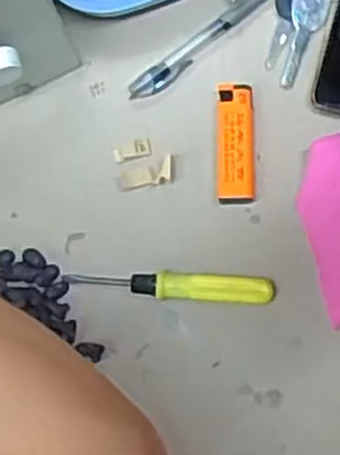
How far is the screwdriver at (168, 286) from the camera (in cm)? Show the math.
Edge pixels: (63, 280), (276, 291)
Actual size parallel to the image plane ~ 13.6 cm
Apparent size = sqrt((276 - 63)**2 + (291 - 280)**2) = 213 px
Focal length ~ 820 px
Distance = focal length * actual size / apparent size = 820 * 13.6 / 213 = 52.4 cm
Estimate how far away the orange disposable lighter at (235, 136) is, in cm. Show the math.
Edge pixels: (235, 83), (235, 204)
Actual size parallel to the image plane ~ 8.0 cm
Apparent size = 204 - 83 = 121 px
Distance = focal length * actual size / apparent size = 820 * 8.0 / 121 = 54.2 cm
